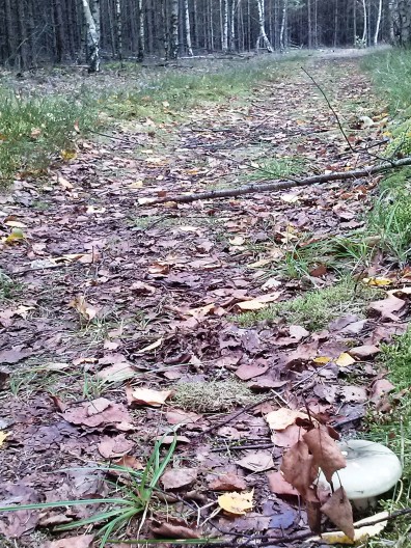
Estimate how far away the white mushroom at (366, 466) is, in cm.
63.5
